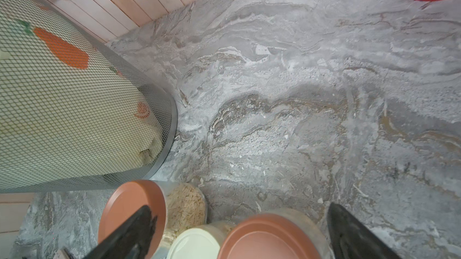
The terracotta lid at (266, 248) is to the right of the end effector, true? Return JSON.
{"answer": true}
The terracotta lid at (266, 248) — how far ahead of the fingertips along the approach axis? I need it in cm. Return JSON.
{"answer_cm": 1.9}
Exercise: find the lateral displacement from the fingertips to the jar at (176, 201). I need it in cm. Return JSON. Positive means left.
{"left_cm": 8.9}
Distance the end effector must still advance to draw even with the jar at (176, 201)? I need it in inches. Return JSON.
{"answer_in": 4.0}
